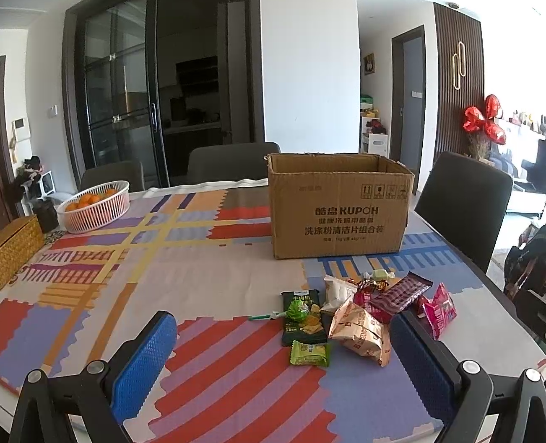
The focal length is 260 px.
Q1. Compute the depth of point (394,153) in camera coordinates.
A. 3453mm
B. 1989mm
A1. A.

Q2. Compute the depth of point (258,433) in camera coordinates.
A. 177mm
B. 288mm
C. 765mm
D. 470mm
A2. A.

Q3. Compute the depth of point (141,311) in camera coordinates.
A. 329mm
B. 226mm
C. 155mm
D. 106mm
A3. A.

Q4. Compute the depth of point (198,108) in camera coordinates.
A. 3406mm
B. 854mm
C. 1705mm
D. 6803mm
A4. A.

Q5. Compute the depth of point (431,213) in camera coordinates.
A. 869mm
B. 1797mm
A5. A.

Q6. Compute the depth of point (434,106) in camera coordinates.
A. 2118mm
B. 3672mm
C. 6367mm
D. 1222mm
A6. A.

